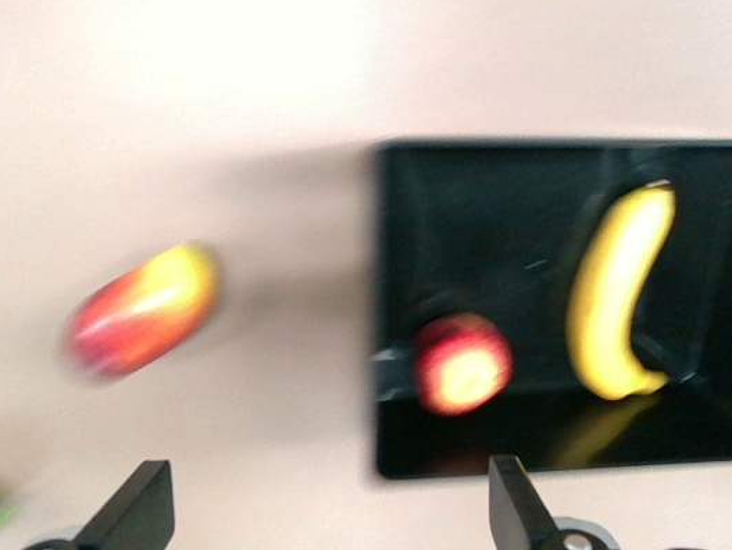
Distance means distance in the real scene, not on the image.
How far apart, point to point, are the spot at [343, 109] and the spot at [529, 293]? about 21.6 cm
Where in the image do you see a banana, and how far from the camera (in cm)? [621, 293], 42.4 cm
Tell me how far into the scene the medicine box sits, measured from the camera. no medicine box in this image
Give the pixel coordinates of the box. [399, 249]
